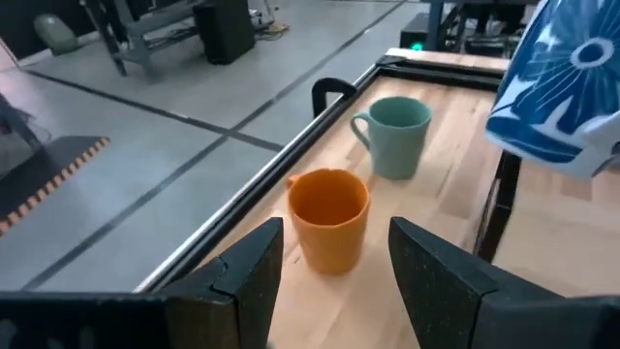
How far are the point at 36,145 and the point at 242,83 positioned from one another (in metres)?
1.700

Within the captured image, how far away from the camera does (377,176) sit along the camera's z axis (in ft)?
1.600

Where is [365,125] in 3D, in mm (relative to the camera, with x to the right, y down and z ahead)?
(102, -99, 601)

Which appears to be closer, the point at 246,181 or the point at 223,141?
the point at 246,181

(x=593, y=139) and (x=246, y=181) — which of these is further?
(x=246, y=181)

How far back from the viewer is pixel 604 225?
329 mm

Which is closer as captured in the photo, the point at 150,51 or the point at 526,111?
the point at 526,111

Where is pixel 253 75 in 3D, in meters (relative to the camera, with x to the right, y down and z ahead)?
(-0.587, -1.021, 3.131)

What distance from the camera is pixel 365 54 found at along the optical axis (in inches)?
128.89

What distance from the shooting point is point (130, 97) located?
3.018 meters

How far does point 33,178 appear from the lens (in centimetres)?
205.4

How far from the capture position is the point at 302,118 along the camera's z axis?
238.3cm

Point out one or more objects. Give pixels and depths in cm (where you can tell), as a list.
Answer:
- teal mug (397,136): 42.1 cm
- orange mug (329,218)

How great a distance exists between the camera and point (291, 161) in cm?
52.7

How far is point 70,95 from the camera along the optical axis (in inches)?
125.78

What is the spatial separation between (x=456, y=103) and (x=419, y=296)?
63.8 cm

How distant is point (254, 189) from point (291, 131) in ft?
5.992

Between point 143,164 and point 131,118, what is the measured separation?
78.6cm
